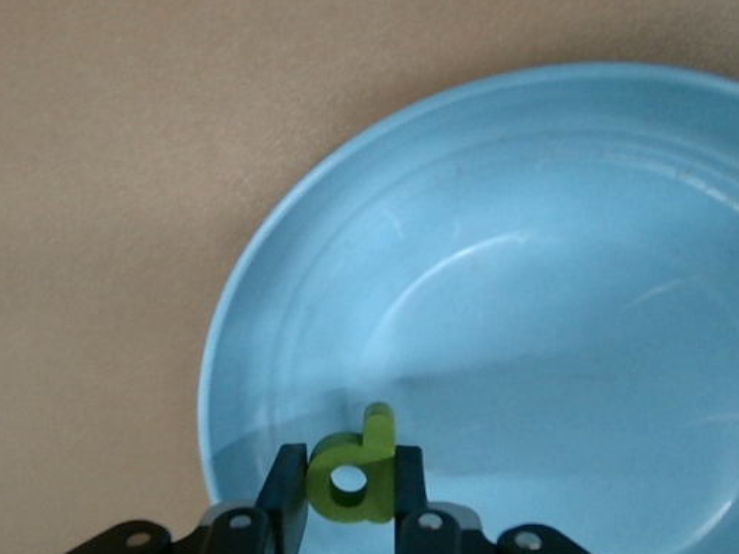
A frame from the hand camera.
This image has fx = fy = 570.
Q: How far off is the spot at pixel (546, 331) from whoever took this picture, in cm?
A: In camera coordinates, the spot at pixel (546, 331) has a depth of 16.0 cm.
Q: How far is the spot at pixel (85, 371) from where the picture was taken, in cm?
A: The range from the camera to the spot at pixel (85, 371) is 19.4 cm.
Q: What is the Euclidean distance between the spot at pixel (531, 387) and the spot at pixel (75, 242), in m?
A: Between the spot at pixel (531, 387) and the spot at pixel (75, 242), the distance is 0.149 m.
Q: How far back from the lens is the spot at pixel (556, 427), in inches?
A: The estimated depth of the spot at pixel (556, 427) from the camera is 6.5 in.
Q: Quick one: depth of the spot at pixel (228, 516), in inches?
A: The z-distance from the camera to the spot at pixel (228, 516) is 4.7 in.
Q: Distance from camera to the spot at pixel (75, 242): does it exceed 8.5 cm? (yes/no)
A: Yes.
